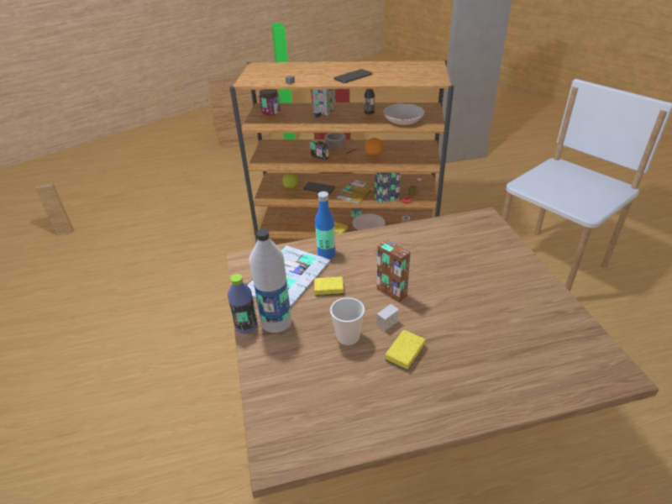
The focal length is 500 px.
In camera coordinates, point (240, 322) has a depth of 1.3 m.
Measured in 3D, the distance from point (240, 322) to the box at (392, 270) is 0.4 m.
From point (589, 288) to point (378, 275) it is 1.4 m.
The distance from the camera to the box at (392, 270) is 1.4 m.
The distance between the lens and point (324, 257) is 1.6 m.
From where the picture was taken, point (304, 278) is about 1.5 m away.
